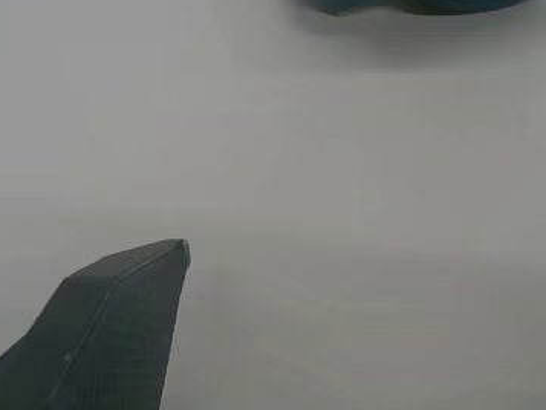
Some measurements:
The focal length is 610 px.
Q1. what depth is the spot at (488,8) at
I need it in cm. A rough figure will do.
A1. approximately 18 centimeters

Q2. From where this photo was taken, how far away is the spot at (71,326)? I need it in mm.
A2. approximately 69 millimeters

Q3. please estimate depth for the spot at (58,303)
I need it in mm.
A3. approximately 74 millimeters

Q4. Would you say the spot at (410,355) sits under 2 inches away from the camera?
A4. no

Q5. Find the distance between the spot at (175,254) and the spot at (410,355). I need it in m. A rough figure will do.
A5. approximately 0.04 meters

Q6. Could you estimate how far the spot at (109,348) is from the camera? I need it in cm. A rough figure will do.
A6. approximately 7 centimeters

